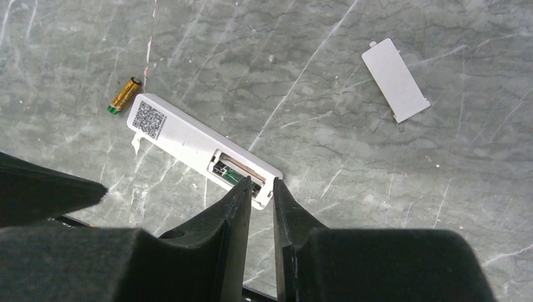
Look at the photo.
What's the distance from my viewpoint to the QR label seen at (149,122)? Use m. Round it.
I'd estimate 0.24 m.
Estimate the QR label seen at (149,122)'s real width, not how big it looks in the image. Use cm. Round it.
Maybe 3 cm.
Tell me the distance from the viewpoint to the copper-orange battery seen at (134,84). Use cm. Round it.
25 cm or so.
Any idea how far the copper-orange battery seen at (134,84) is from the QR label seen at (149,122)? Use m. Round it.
0.04 m or so.
